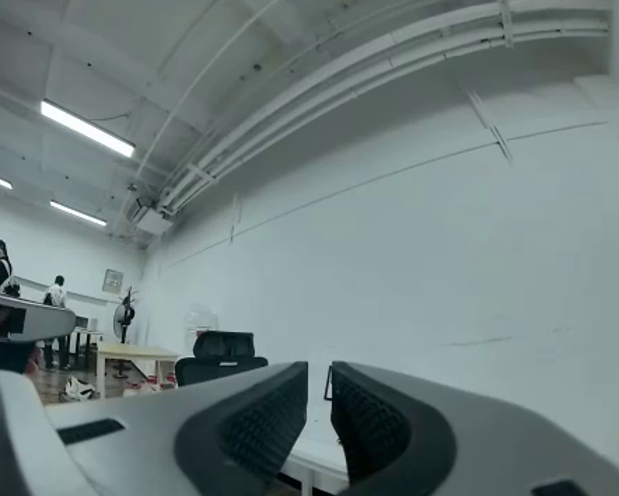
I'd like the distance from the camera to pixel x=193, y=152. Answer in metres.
~2.61 meters
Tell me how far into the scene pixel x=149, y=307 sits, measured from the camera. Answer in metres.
~3.74 meters
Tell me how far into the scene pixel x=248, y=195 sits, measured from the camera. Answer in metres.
~2.45 meters
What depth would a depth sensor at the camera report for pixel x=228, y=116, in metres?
~2.26 meters
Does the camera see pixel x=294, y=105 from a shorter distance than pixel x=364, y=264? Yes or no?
No
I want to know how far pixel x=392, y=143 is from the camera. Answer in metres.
~1.46 meters
